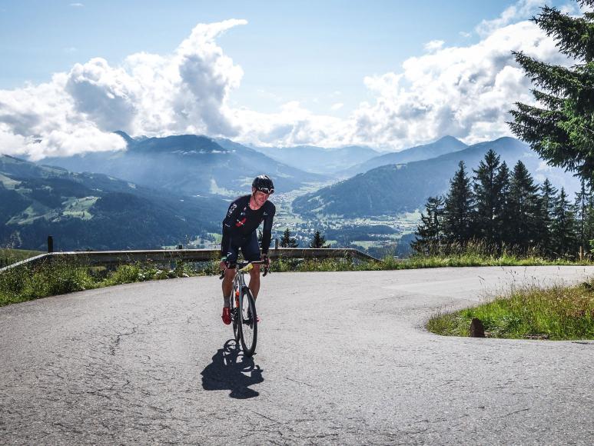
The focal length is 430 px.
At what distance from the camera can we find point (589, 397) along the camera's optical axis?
3.59m

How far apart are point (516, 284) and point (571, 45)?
774 centimetres

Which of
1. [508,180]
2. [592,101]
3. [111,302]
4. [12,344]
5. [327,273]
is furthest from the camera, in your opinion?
[508,180]

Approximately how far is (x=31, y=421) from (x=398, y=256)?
16.4 metres

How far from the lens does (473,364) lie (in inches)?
190

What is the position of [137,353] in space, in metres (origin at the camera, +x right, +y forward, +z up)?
(-2.07, 5.73, -1.69)

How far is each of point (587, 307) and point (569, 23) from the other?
1032 cm

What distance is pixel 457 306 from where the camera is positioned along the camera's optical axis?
9.27 meters

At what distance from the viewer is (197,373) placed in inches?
195

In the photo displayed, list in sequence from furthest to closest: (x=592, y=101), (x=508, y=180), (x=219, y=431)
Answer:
1. (x=508, y=180)
2. (x=592, y=101)
3. (x=219, y=431)

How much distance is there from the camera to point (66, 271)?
36.8 ft

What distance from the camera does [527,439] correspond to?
306 centimetres

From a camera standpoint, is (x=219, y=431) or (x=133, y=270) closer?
(x=219, y=431)

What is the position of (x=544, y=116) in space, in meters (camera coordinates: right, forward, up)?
(9.66, 16.25, 4.15)

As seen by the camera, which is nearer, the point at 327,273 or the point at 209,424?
the point at 209,424

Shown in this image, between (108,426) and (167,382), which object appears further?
(167,382)

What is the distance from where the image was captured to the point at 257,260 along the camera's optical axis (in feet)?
21.2

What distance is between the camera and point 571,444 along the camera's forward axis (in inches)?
115

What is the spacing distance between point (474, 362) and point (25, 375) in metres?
5.00

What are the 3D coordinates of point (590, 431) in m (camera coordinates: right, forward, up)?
(2.17, 3.05, -1.54)

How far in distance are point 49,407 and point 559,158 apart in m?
14.3

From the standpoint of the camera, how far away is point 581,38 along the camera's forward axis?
11770 millimetres

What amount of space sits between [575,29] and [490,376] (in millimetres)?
12832
